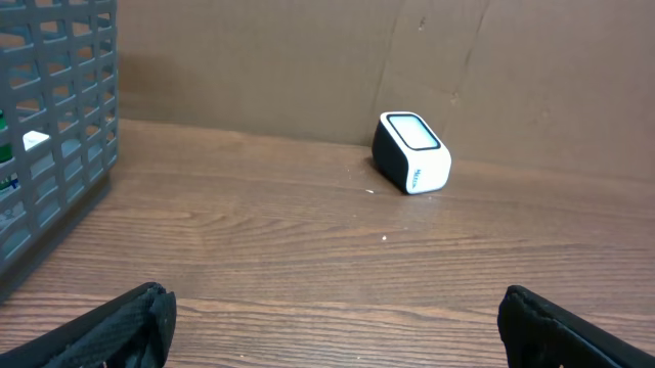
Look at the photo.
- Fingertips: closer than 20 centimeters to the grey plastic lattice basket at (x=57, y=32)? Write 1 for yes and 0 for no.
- 0
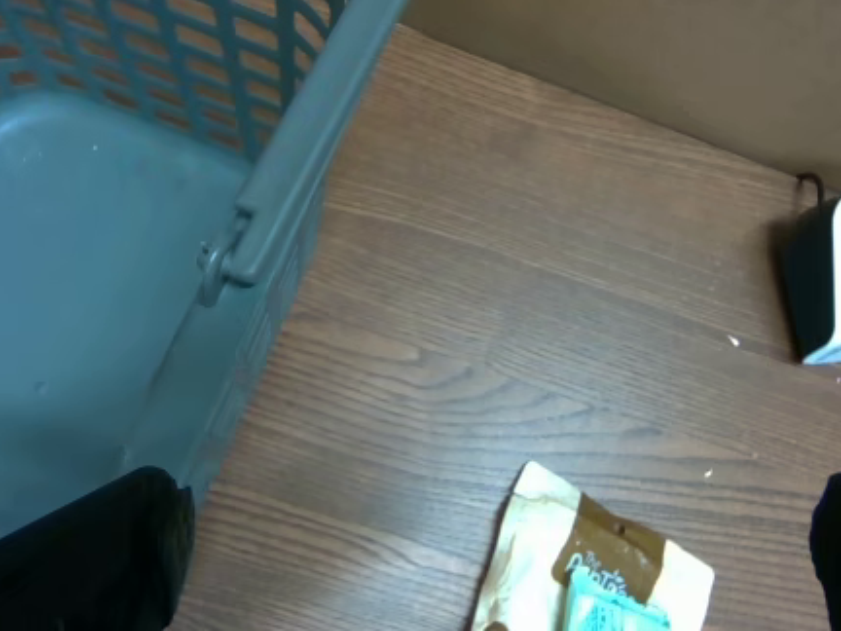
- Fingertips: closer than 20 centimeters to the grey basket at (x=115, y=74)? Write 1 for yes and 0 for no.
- 0
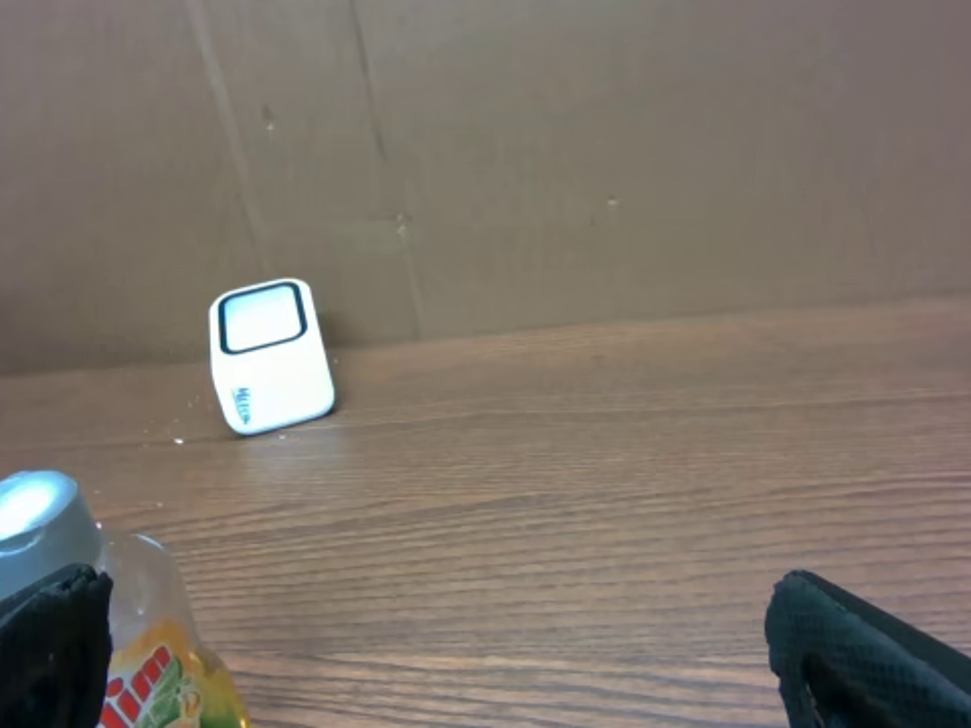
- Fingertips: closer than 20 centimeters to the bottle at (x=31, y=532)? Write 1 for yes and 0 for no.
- 1
